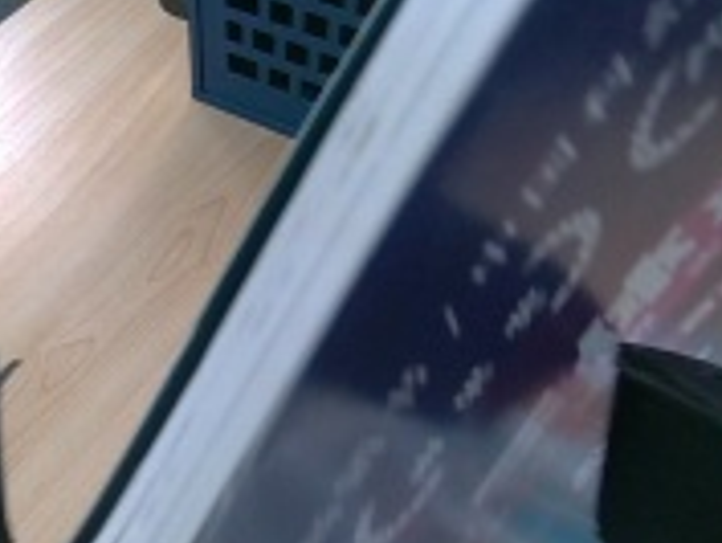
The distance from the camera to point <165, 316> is 37.0 cm.
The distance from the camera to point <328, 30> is 40.6 cm.
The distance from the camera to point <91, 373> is 34.6 cm.
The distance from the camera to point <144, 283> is 38.0 cm.
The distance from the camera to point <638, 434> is 9.7 cm.
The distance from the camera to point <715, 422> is 8.5 cm.
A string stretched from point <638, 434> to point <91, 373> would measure 28.5 cm.
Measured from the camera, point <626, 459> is 9.9 cm away.
